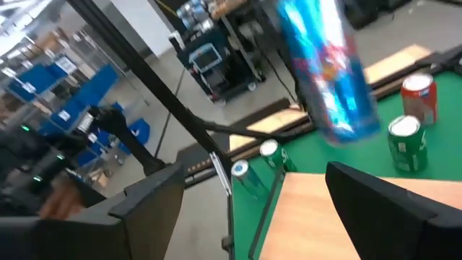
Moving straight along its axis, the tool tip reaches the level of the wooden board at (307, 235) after 22.4 centimetres.
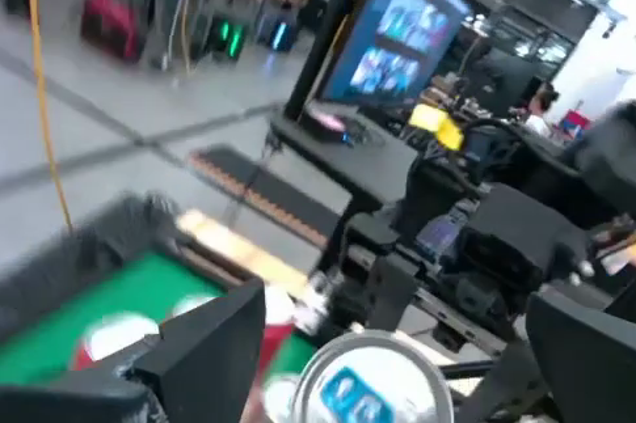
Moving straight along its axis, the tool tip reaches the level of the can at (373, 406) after 1.7 centimetres.
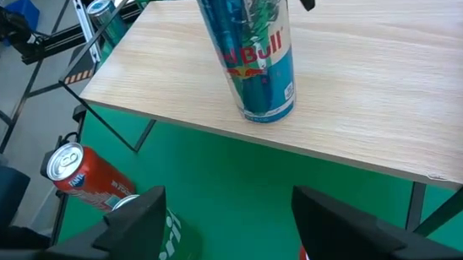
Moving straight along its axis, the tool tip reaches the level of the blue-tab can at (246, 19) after 7.3 centimetres.
